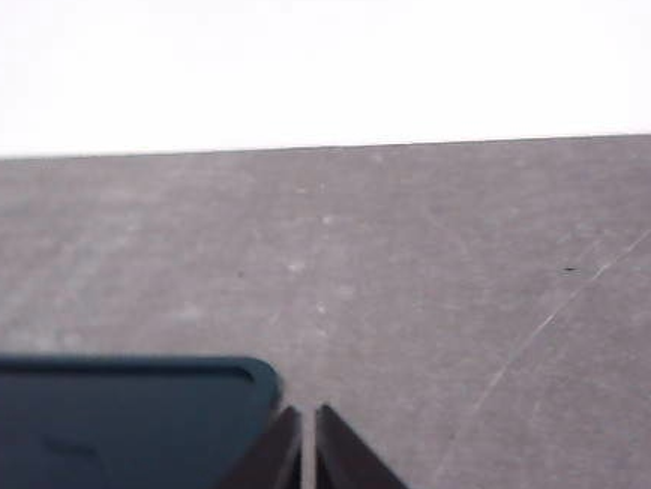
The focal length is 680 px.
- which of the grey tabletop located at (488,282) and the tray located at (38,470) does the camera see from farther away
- the grey tabletop
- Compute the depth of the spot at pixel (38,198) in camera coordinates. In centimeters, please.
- about 65.0 centimeters
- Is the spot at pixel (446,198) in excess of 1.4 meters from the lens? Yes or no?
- no
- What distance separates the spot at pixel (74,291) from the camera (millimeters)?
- about 475 millimeters
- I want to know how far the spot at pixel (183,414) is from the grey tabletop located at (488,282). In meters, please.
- about 0.221 meters
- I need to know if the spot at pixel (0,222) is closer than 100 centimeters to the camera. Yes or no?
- yes
